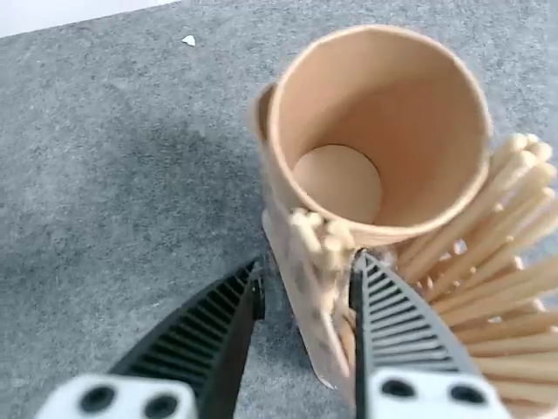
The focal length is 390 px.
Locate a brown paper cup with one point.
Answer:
(383, 131)

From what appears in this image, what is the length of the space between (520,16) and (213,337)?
0.36 m

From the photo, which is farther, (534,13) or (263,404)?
(534,13)

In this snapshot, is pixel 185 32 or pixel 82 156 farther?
pixel 185 32

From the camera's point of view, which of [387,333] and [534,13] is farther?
[534,13]

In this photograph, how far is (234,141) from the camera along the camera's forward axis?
0.949ft

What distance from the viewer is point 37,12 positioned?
0.32 m

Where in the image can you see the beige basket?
[300,270]

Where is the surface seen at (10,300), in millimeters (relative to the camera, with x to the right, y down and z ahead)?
(-178, 61, 263)

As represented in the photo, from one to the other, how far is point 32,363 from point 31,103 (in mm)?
187

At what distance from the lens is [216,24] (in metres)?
0.31

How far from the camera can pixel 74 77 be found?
0.30 meters

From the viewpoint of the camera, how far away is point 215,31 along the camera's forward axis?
1.019ft

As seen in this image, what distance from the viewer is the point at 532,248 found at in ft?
0.90

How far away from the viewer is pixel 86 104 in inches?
11.70

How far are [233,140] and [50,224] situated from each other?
140 millimetres

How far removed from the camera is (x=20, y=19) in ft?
1.04

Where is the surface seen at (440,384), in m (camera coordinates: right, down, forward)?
(0.030, 0.033, 0.074)

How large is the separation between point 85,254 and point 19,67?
161 millimetres
